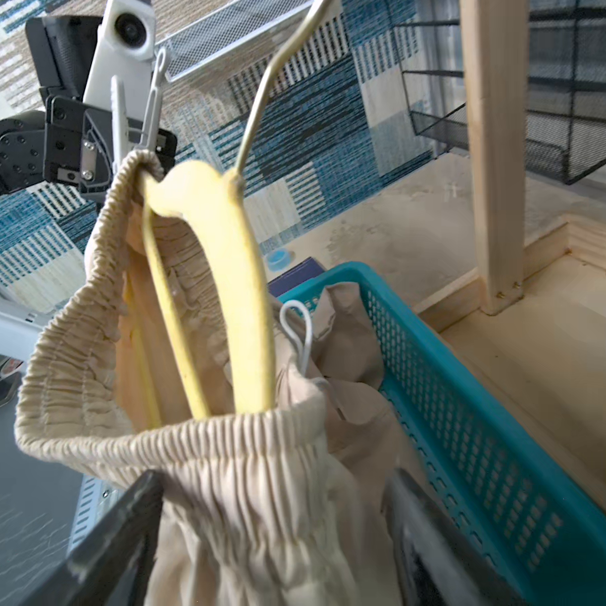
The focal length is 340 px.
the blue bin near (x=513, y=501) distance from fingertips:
23.7 cm
